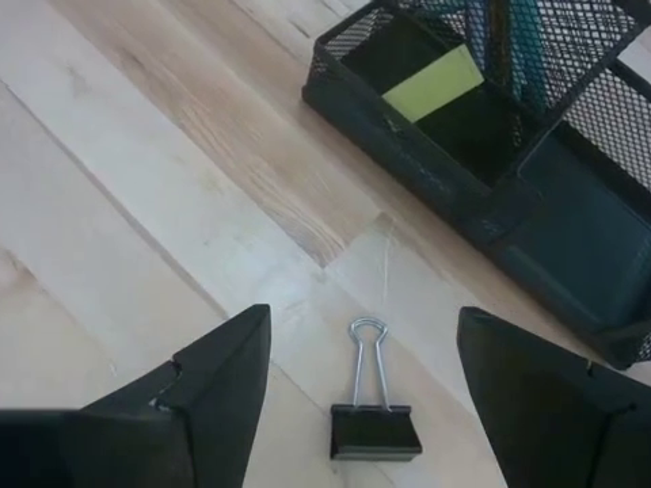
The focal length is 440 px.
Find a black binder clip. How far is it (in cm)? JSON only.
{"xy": [373, 418], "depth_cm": 17.5}
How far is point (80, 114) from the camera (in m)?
0.202
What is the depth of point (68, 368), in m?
0.164
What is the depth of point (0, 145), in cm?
18.9
